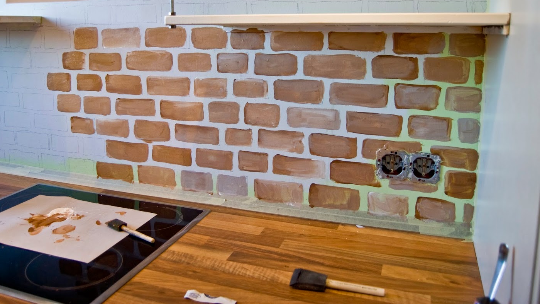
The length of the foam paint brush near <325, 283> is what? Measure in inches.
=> 5.9 inches
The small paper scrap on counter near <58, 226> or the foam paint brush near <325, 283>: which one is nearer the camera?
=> the foam paint brush
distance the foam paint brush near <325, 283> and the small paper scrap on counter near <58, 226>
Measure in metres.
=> 0.518 metres
